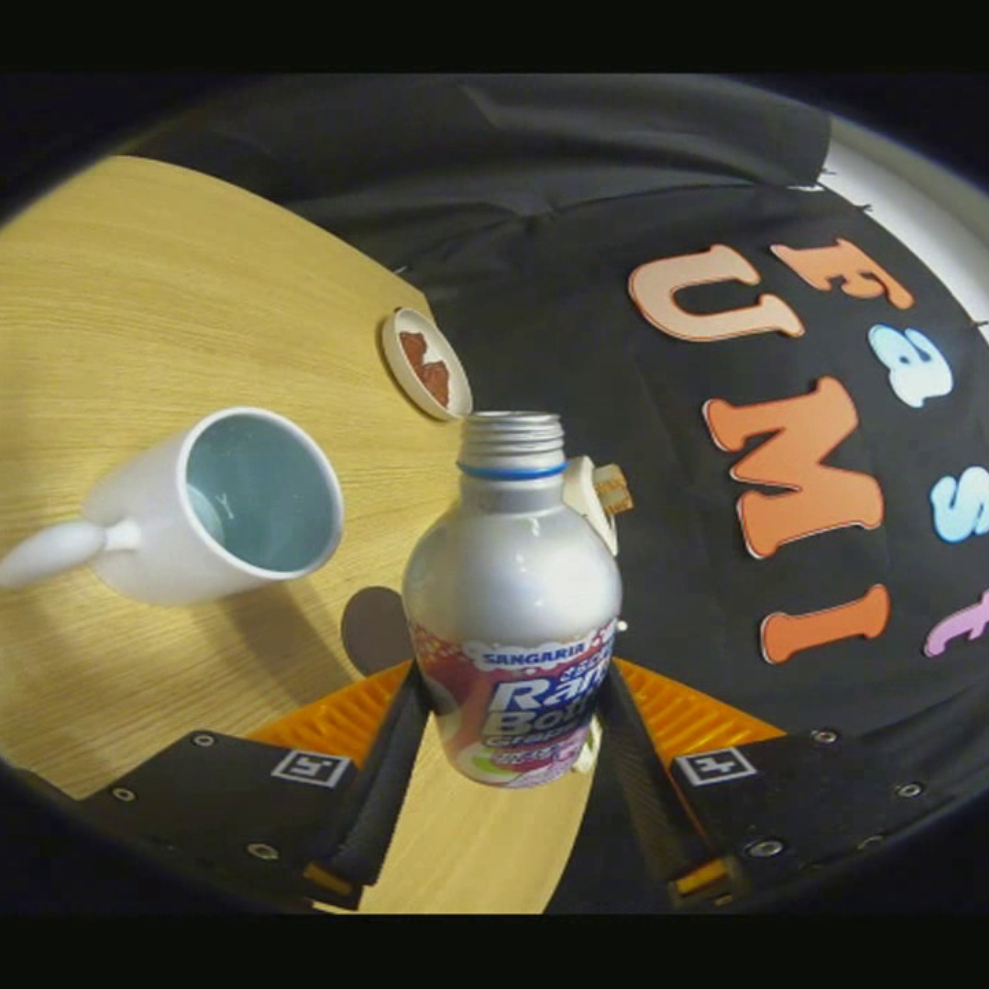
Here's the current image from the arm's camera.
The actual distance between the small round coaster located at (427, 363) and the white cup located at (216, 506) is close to 49.9 cm.
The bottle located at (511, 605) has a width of 6.0 cm.
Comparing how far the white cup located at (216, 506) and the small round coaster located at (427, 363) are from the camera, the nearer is the white cup.
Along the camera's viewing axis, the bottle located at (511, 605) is 10.4 cm out.
